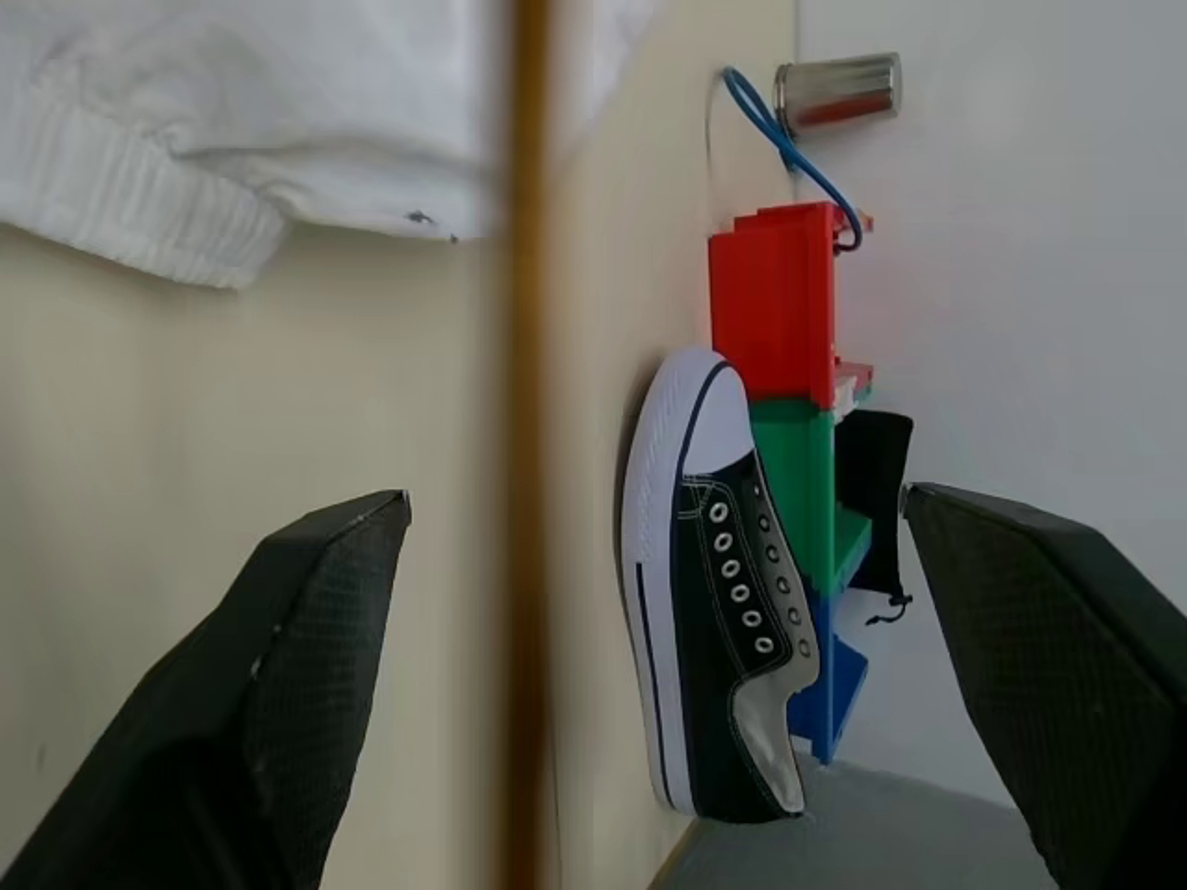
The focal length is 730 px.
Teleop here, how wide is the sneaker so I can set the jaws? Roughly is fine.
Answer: My estimate is 95 mm.
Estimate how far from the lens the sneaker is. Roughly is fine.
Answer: Roughly 389 mm from the viewpoint.
